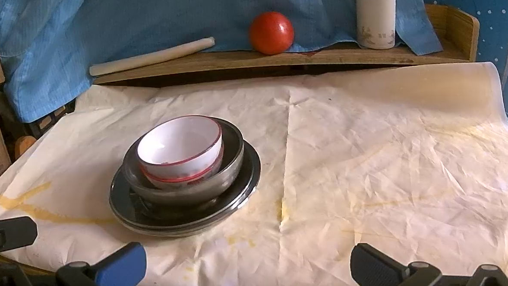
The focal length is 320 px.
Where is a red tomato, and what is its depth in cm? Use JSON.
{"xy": [271, 33], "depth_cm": 46.0}
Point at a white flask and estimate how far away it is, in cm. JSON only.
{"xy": [375, 14], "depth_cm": 43.5}
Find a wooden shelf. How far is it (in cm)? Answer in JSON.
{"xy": [330, 58], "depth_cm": 46.7}
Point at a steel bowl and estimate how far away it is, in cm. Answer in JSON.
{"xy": [226, 166], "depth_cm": 30.7}
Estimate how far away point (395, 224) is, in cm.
27.2
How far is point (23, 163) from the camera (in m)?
0.390
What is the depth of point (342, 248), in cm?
25.8
